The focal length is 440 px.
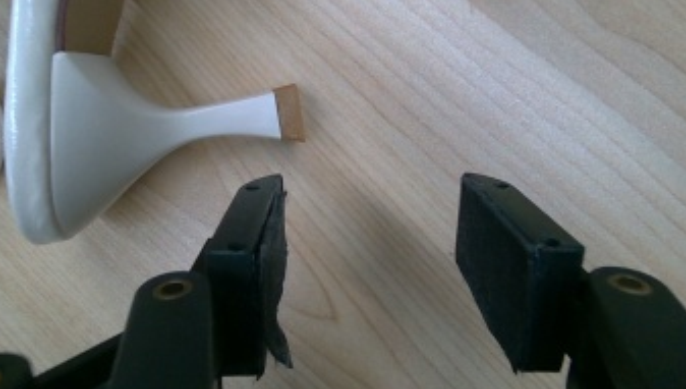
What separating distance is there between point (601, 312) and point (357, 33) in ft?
0.34

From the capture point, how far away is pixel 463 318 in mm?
138

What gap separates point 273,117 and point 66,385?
78mm

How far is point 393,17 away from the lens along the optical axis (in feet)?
0.45

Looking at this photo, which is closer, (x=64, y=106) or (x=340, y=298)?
(x=64, y=106)

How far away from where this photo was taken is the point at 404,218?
137 millimetres

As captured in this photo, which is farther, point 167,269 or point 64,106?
point 167,269

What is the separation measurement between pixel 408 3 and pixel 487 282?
9.2 cm

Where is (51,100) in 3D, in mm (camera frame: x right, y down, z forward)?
(-60, -19, 89)

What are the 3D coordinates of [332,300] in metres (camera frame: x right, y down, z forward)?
(-0.003, 0.032, 0.138)

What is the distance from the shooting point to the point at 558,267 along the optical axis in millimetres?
70

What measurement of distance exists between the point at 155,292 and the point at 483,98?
0.11 m

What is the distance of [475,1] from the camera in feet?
0.45

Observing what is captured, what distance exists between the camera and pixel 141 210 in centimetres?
13.7

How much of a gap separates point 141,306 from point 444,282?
9.6cm

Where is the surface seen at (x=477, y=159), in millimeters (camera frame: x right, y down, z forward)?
(41, -11, 137)

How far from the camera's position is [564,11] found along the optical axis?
0.14 metres

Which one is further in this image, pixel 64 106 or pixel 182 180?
pixel 182 180

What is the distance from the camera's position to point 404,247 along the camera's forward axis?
0.451 feet

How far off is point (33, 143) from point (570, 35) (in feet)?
0.49

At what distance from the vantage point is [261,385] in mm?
138
